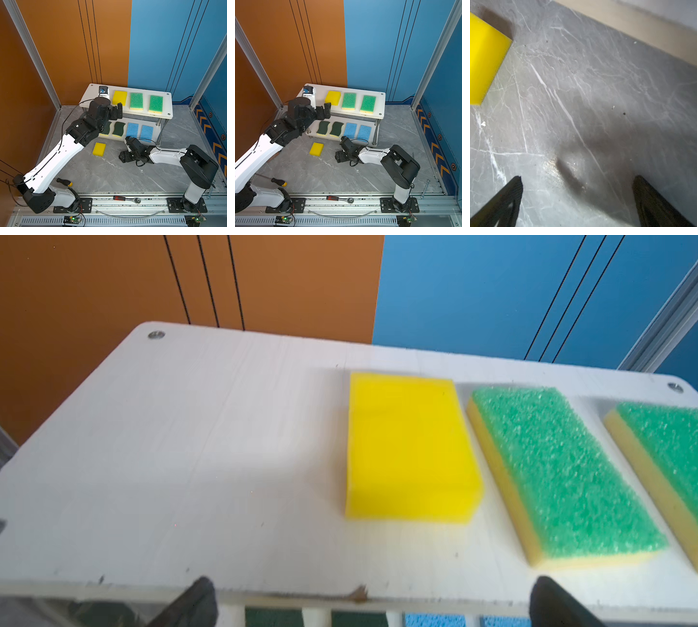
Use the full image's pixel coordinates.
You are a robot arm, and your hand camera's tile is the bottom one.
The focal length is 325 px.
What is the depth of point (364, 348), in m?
0.29
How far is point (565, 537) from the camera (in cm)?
16.1
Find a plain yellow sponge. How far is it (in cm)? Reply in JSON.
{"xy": [407, 449], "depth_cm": 17.6}
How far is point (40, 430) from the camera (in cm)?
19.1
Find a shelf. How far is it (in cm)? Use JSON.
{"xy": [174, 453], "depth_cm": 19.1}
